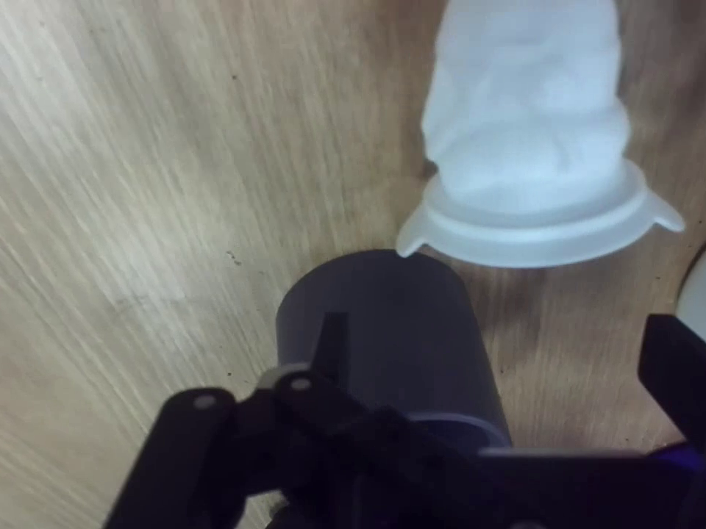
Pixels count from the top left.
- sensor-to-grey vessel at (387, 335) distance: 19.7 centimetres
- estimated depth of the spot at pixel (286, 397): 11.2 centimetres
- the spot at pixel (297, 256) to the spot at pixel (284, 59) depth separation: 5.4 centimetres
